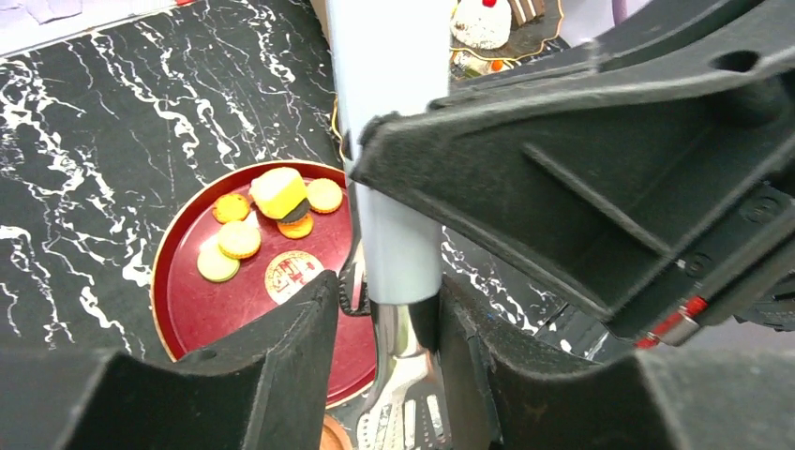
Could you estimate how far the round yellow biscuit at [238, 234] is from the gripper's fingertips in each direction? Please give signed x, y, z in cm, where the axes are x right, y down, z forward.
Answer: -17.5, -1.1, 32.4
